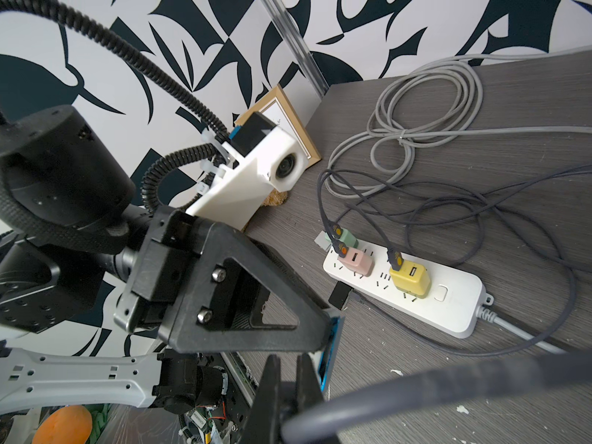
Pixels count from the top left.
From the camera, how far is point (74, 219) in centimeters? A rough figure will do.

15 cm, roughly.

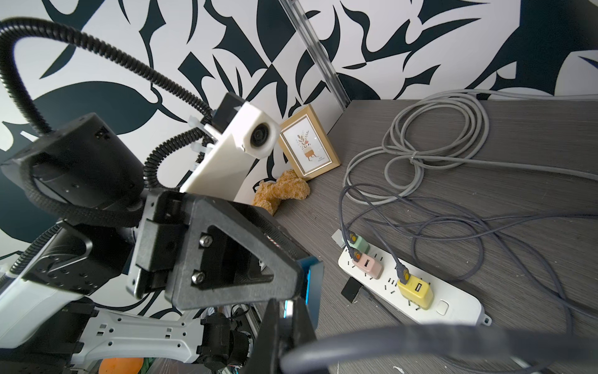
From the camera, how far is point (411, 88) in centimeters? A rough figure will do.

59 cm, roughly.

